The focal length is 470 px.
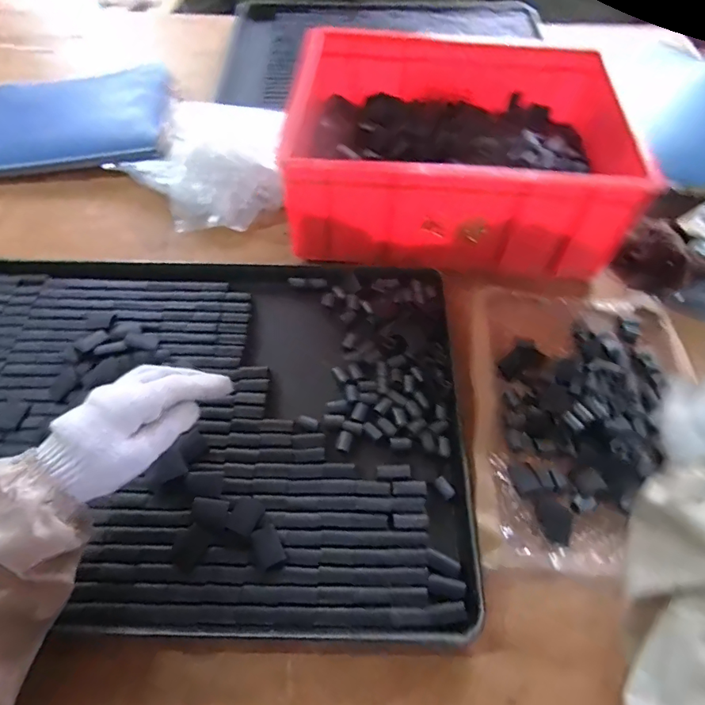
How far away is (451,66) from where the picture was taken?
2.245 ft

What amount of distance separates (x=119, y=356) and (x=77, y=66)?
862 mm

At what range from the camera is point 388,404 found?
0.49 metres

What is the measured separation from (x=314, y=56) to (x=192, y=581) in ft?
1.98

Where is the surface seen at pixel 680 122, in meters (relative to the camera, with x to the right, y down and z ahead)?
(0.612, -0.430, 0.887)

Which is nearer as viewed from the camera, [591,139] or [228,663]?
[228,663]

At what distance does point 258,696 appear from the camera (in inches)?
14.67

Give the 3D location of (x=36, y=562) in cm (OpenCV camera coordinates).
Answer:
(-20.6, 13.7, 30.9)

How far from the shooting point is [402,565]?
410mm

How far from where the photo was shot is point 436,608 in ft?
1.27

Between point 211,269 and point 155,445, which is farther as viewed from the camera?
point 211,269

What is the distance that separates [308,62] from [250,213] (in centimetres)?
20.0

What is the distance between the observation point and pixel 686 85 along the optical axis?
88.2cm

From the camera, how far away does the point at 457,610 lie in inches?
15.27

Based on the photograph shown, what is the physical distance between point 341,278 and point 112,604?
40.1 cm

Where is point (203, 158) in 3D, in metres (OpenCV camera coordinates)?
(-0.201, -0.261, 0.640)

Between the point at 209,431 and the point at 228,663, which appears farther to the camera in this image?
the point at 209,431

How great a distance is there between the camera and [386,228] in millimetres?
561

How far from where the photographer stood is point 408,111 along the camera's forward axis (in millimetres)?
674

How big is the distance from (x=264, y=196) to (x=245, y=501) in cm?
41.3

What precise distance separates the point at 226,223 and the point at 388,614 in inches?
19.81

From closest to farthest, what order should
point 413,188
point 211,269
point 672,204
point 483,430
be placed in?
point 483,430, point 413,188, point 211,269, point 672,204

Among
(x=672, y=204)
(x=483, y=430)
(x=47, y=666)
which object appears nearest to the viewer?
(x=47, y=666)
